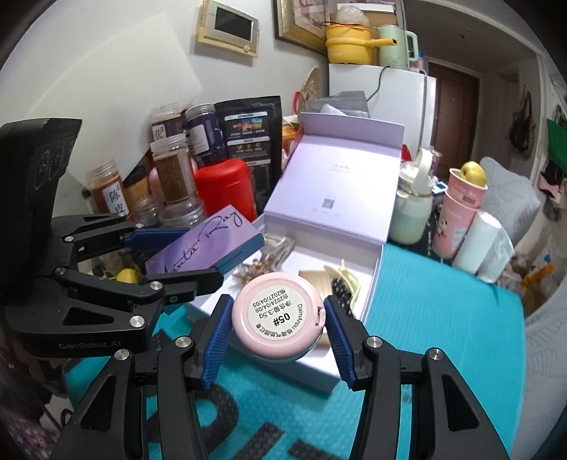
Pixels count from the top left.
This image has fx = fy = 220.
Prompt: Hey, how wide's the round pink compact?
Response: 1.9 in.

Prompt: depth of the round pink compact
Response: 4.1 in.

